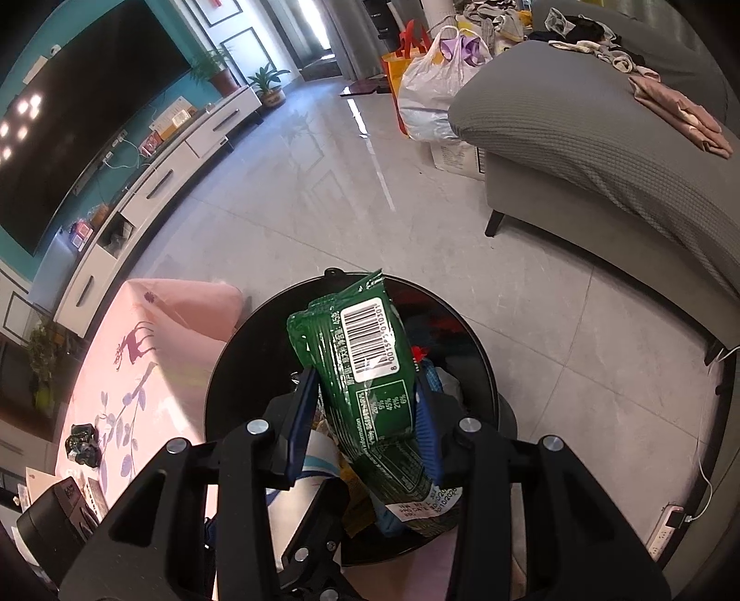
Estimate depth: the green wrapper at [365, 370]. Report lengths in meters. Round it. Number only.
0.11

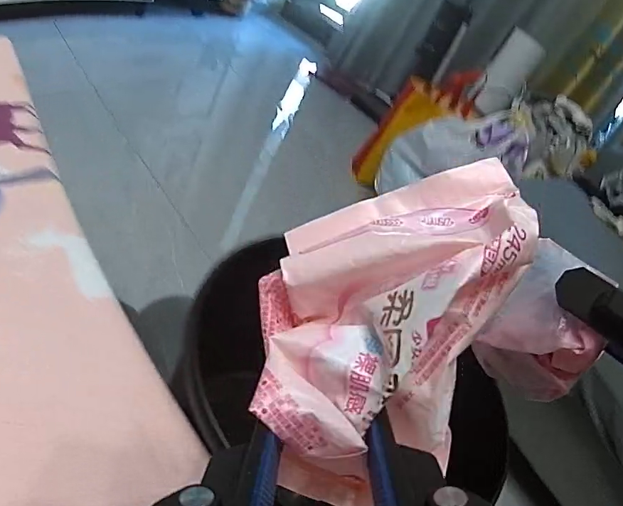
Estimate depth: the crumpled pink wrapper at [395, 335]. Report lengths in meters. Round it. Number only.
0.11

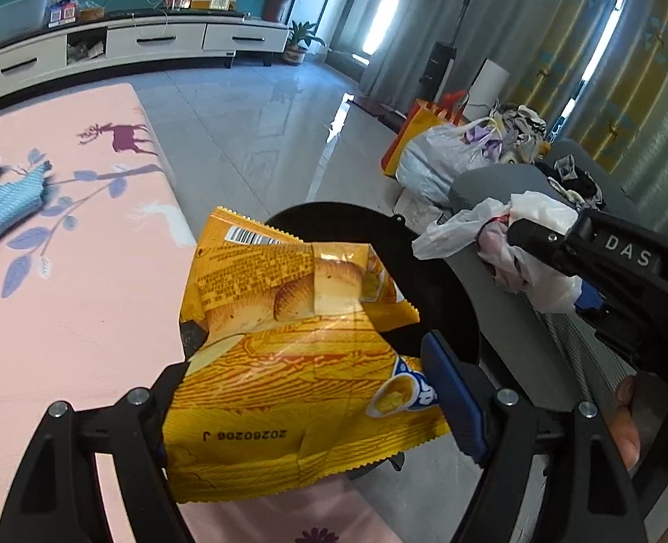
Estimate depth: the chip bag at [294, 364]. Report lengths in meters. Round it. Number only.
0.08

